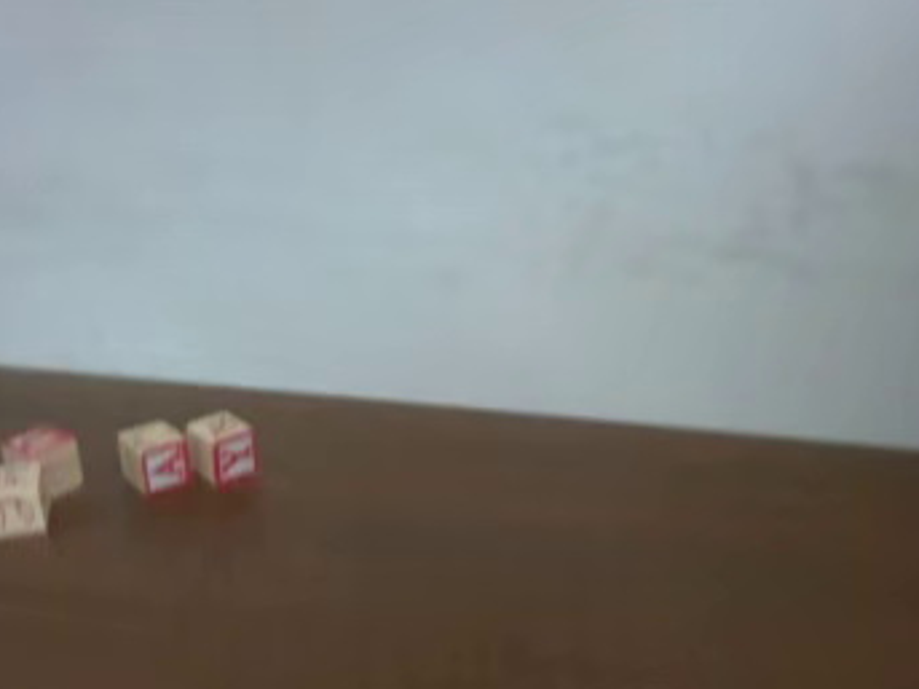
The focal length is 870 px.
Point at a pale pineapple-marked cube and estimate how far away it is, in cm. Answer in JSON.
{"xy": [12, 502], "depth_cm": 46.1}
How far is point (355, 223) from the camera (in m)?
0.596
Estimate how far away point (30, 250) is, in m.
0.628
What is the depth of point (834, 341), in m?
0.600
